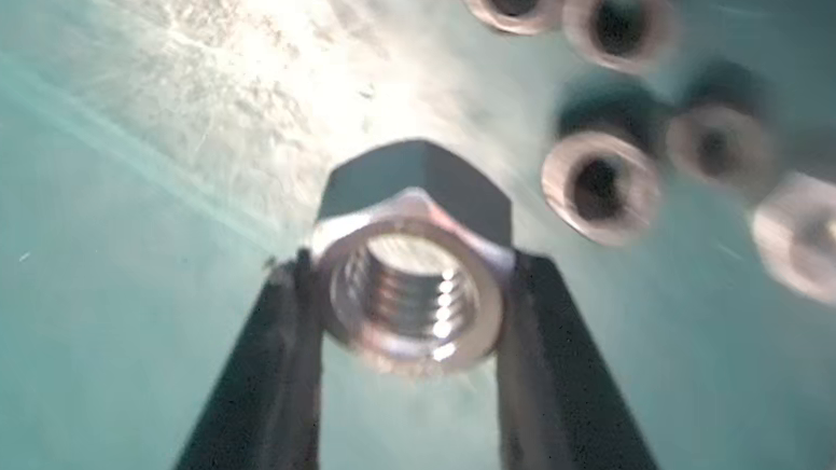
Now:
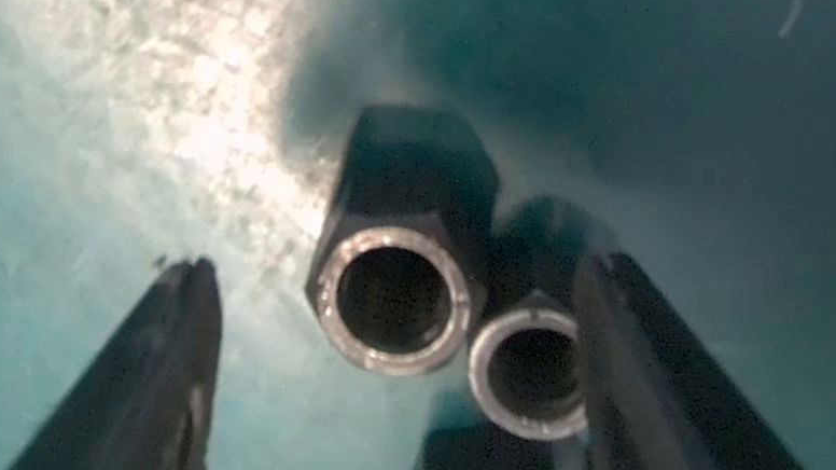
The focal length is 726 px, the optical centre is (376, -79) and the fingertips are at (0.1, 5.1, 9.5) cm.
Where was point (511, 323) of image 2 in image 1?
out of view
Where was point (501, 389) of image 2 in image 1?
[597, 40]
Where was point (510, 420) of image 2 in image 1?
[608, 61]
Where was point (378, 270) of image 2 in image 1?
out of view
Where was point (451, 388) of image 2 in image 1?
[565, 46]
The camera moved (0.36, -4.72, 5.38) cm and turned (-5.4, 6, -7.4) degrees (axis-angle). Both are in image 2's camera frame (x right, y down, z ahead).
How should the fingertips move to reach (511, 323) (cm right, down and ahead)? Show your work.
Match in image 1: out of view, so can't triangulate
Estimated depth ≈ 10.2 cm
Right of the camera ≈ 1.9 cm
Down from the camera ≈ 5.3 cm
From the fingertips = (right, down, depth) - fingertips = (1.9, 5.3, 10.2) - (0.1, 5.1, 9.5) = (1.8, 0.2, 0.7) cm
Between the fingers? maybe
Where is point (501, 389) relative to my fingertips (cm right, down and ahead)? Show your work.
Match in image 1: (597, 40)
Lens distortion: small
Without the rotation = (597, 40) rotated by (5.4, -6, 7.4) degrees = (502, -10)
Shift in y = -10 - 389 = -399 px
Pixels from centre = -10 - (-79) = 69 px
Depth = (focal length · move down - pixels from centre · move ahead) / shift = (726 · (-4.72) - 69 · 5.38) / (-399) = (-3426.72 - 371.22) / (-399) = -3797.94 / (-399) = 9.5 cm
Right of the camera ≈ 1.6 cm
Down from the camera ≈ 5.7 cm
From the fingertips = (right, down, depth) - fingertips = (1.6, 5.7, 9.5) - (0.1, 5.1, 9.5) = (1.5, 0.6, 0.0) cm
Between the fingers? yes
